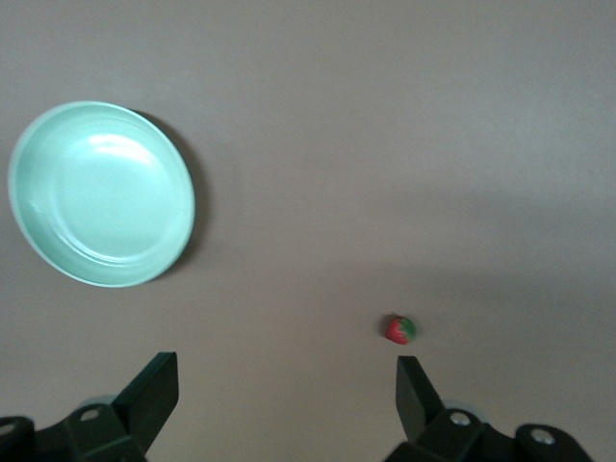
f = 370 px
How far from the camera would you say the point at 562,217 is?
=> Depth: 0.416 m.
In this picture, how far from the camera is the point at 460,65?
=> Maybe 0.386 m.
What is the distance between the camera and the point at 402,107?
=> I'd say 0.396 m.
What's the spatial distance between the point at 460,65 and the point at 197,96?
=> About 0.279 m.
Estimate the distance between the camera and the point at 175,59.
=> I'd estimate 0.392 m.
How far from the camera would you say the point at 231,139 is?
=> Somewhere near 0.408 m.
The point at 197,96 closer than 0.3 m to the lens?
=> Nope
